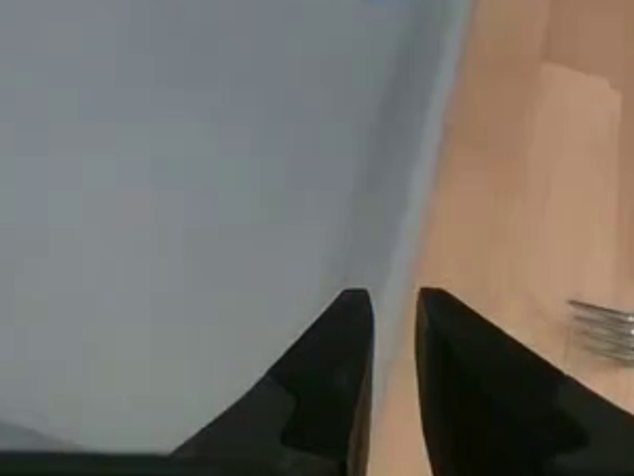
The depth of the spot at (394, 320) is 0.276 metres.
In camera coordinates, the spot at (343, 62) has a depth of 0.374 metres.
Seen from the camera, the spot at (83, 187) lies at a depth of 0.312 metres.
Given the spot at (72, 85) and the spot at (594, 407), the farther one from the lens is the spot at (72, 85).
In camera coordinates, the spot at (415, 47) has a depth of 0.384 metres.
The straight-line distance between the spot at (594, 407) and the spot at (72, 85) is 0.327 metres.
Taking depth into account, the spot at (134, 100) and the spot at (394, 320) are 0.173 metres apart.
